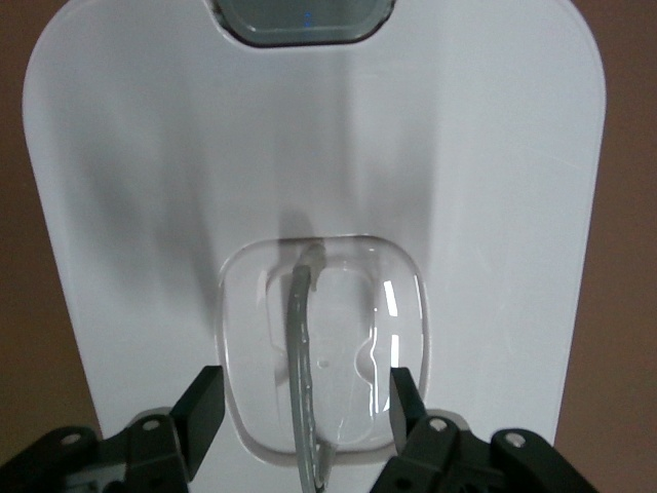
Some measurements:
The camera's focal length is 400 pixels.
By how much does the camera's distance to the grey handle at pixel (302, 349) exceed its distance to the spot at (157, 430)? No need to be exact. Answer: 4 inches.
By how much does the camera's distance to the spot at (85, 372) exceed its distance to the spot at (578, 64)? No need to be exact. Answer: 2 inches.
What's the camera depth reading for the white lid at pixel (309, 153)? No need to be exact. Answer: 7 inches.
